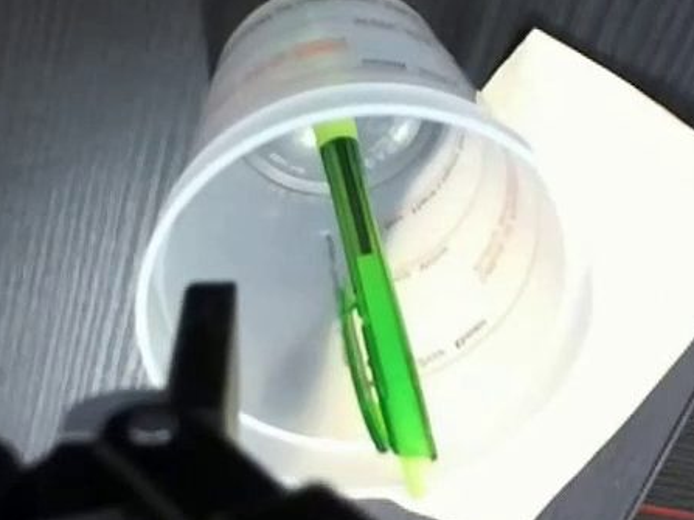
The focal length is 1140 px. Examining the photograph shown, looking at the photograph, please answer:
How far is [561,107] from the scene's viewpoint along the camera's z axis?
12.88 inches

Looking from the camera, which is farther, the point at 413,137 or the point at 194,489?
the point at 413,137

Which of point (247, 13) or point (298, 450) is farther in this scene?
point (247, 13)

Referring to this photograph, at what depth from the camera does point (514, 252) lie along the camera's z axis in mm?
273

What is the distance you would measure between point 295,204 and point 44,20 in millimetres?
87

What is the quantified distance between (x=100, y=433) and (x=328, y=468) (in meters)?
0.146

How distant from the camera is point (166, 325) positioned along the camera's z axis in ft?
0.790

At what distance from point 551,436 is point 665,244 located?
0.079m

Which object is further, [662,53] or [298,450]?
[662,53]

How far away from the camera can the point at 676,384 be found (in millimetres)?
390

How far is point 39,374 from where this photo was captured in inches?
14.27

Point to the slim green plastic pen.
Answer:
(385, 328)

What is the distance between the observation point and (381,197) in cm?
33.6

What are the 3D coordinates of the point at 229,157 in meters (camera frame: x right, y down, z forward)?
(-0.021, -0.019, 0.205)

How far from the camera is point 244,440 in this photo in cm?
26.1

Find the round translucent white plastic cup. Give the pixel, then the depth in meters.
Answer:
(485,266), 0.285 meters

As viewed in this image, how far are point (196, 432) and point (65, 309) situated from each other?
24.2 cm

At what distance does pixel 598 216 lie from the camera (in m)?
0.349

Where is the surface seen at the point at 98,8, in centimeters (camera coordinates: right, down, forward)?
(-6.7, -6.7, 29.9)
